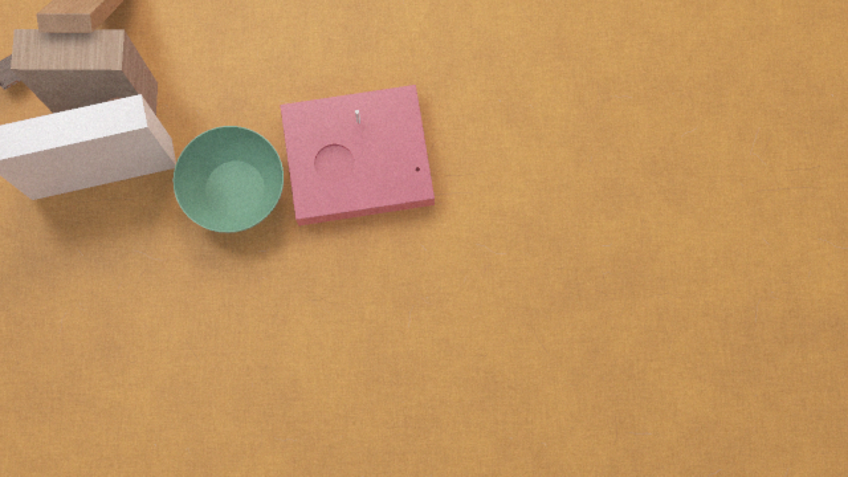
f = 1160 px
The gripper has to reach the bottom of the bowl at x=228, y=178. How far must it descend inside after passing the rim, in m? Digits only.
0.042
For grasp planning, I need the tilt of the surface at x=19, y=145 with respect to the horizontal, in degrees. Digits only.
0
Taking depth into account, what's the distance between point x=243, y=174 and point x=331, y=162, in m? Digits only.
0.095
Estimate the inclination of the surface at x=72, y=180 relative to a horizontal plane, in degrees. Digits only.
90
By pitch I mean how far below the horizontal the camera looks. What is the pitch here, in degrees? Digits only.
77
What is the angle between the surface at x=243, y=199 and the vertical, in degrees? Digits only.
90
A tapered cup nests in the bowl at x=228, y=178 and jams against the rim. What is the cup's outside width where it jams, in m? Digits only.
0.108
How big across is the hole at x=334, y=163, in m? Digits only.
0.041
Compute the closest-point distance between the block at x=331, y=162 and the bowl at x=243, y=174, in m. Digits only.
0.009
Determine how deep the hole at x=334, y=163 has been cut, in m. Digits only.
0.006
